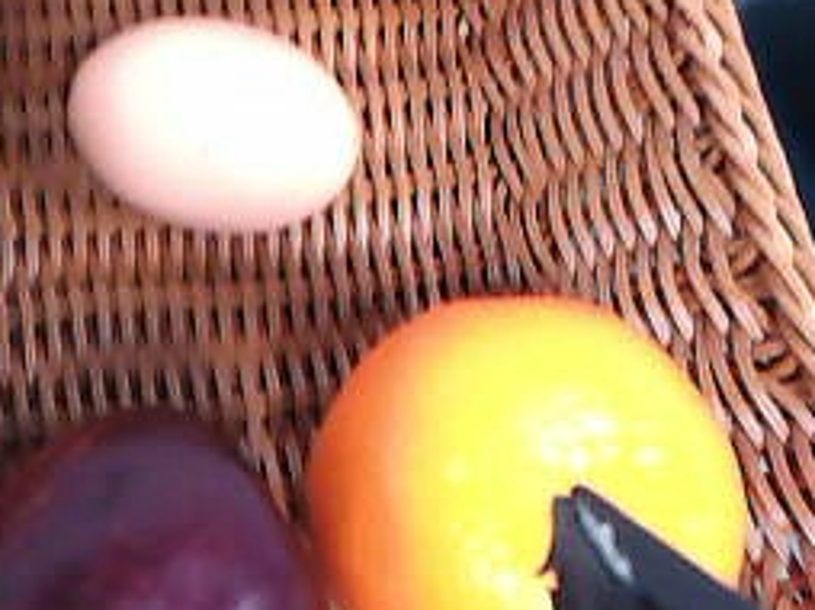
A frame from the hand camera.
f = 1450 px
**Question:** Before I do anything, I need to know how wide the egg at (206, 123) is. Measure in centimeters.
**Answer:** 4.2 centimeters.

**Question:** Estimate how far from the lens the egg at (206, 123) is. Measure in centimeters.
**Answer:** 28.5 centimeters.

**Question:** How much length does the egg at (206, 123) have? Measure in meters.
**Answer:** 0.059 meters.

